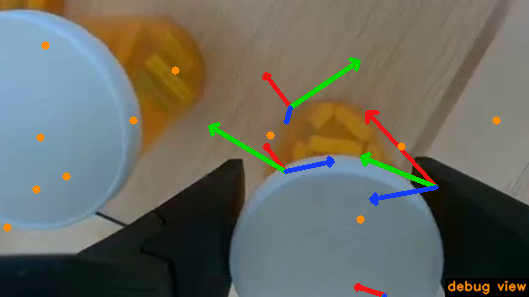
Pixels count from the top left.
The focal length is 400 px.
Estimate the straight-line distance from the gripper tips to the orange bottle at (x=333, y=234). about 2.6 centimetres
